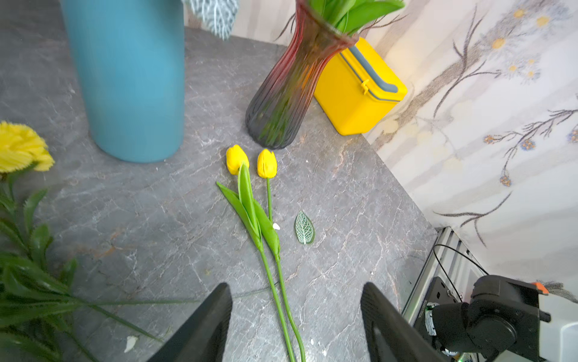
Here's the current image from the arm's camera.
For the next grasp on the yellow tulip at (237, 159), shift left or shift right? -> Left
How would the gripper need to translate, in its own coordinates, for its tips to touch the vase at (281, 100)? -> Left 0.7 in, up 1.9 in and forward 10.7 in
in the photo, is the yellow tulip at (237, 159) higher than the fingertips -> Yes
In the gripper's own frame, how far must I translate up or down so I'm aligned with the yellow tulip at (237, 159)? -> Down 1.0 in
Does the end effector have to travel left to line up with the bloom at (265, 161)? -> Yes
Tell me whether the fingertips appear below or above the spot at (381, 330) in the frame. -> Above
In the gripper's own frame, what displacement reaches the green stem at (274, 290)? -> Left 1.0 in, down 5.7 in and forward 4.1 in
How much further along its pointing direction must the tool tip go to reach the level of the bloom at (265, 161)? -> 9.4 in
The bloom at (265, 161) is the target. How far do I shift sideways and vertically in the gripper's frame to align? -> Left 1.7 in and down 1.4 in
